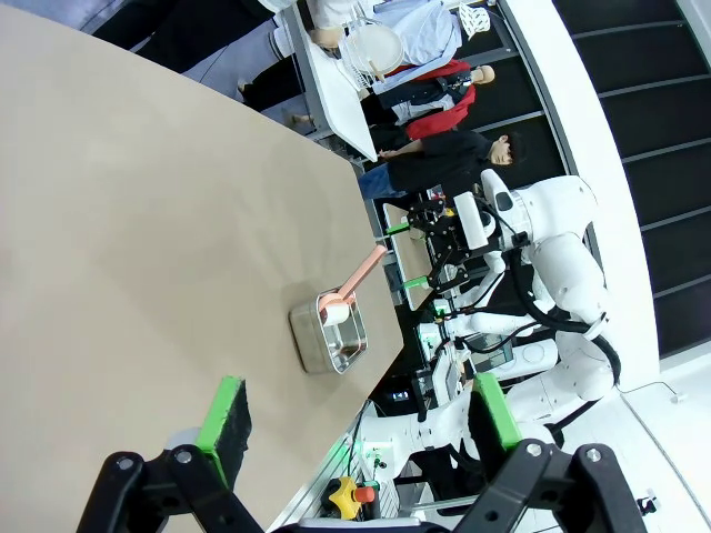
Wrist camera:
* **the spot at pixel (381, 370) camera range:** 941 millimeters.
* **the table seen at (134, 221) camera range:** 361 millimeters.
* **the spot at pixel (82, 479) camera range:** 227 millimeters.
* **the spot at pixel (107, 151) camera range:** 338 millimeters.
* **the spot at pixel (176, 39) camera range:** 904 millimeters.
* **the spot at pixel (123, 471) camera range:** 83 millimeters.
